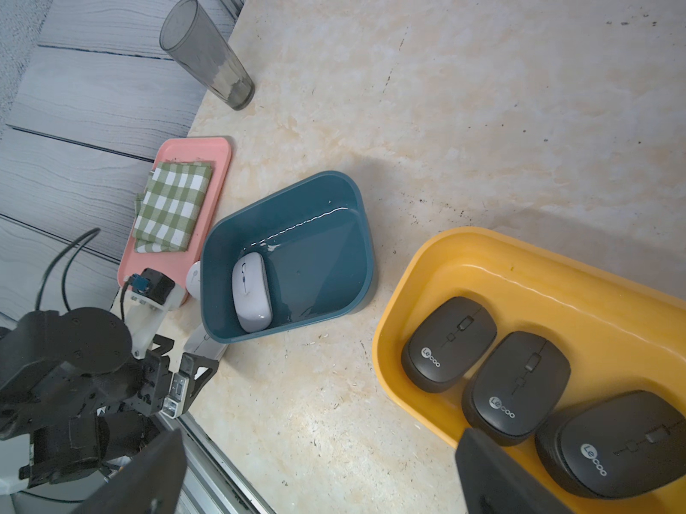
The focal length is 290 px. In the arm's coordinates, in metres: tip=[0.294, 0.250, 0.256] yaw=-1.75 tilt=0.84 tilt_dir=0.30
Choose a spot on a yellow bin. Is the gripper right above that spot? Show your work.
Yellow bin: at (633, 338)
Where the gripper would land: (426, 380)
Gap right in the picture ≈ 0.162 m
Gap up in the picture ≈ 0.037 m
Picture right, in the arm's axes = (cos(yaw), sin(yaw)) = (cos(-1.75), sin(-1.75)) = (-0.178, -0.984)
Picture up, in the arm's axes = (-sin(yaw), cos(yaw)) = (0.984, -0.178)
Move = gap right × picture right + gap up × picture up = 0.162 × (-0.178, -0.984) + 0.037 × (0.984, -0.178) = (0.008, -0.166) m
New position = tip + move = (0.294, 0.250) + (0.008, -0.166) = (0.302, 0.084) m
Length of the move = √(0.008² + (-0.166)²) = 0.166 m
Lined up (within 0.02 m)? 0.166 ≥ 0.02, so no
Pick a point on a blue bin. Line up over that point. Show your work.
Blue bin: at (304, 227)
Where the gripper would land: (426, 380)
Gap right in the picture ≈ -0.154 m
Gap up in the picture ≈ 0.181 m
Picture right, in the arm's axes = (cos(yaw), sin(yaw)) = (cos(-1.75), sin(-1.75)) = (-0.178, -0.984)
Picture up, in the arm's axes = (-sin(yaw), cos(yaw)) = (0.984, -0.178)
Move = gap right × picture right + gap up × picture up = -0.154 × (-0.178, -0.984) + 0.181 × (0.984, -0.178) = (0.206, 0.119) m
New position = tip + move = (0.294, 0.250) + (0.206, 0.119) = (0.500, 0.369) m
Length of the move = √(0.206² + 0.119²) = 0.238 m
Lined up already (within 0.02 m)? 0.238 ≥ 0.02, so no
